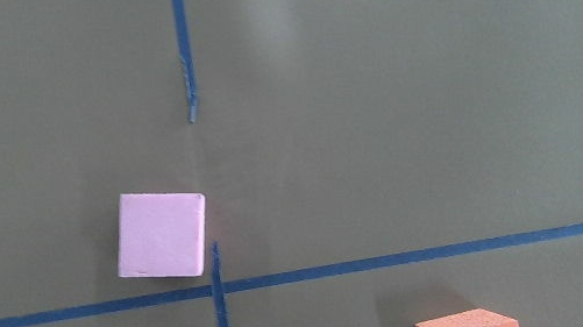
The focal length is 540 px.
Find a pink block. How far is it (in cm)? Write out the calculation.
Location: (162, 226)
Endpoints: (119, 235), (204, 235)
Apparent size = 204 − 119 = 85 px
Actual size ≈ 5.8 cm
Distance = focal length × actual size ÷ apparent size = 540 × 5.8 ÷ 85 = 36.8 cm
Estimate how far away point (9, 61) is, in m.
0.419
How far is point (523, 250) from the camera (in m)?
0.431
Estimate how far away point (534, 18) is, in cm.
43.3
